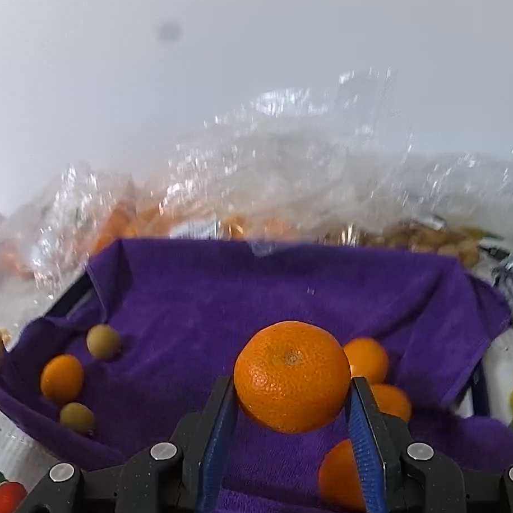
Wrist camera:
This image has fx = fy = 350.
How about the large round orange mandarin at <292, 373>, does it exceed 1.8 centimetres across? Yes
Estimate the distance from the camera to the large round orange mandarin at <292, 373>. 10.4 centimetres
